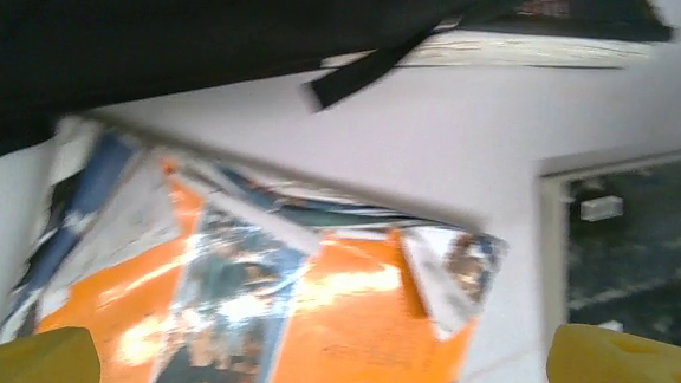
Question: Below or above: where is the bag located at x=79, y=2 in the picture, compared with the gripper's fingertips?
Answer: above

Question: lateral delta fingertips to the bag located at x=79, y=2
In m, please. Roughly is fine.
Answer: left by 0.07 m

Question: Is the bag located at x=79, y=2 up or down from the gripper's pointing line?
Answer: up

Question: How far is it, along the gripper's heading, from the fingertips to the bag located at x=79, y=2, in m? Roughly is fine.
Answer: roughly 0.06 m

